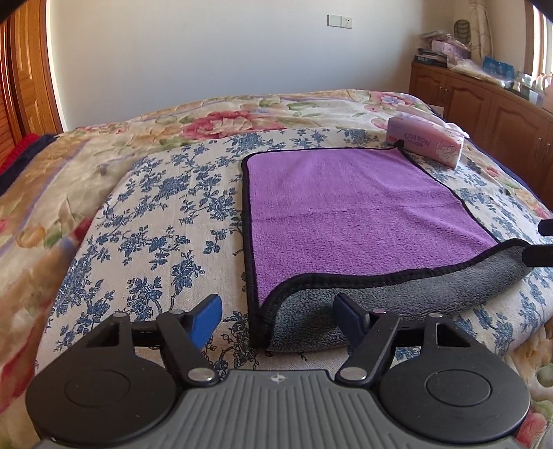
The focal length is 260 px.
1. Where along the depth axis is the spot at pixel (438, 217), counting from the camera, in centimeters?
26.6 cm.
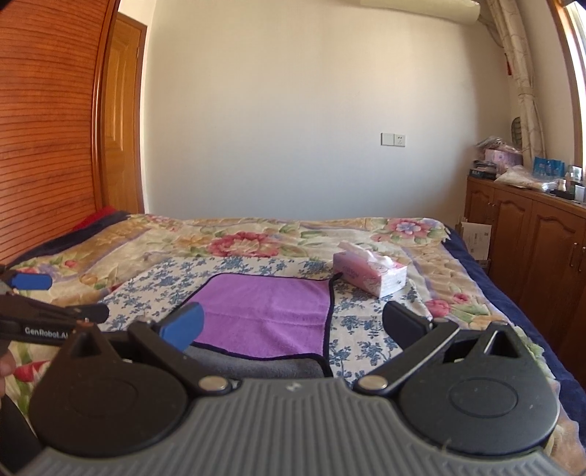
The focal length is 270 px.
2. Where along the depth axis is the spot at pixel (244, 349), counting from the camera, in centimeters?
37.8 cm.
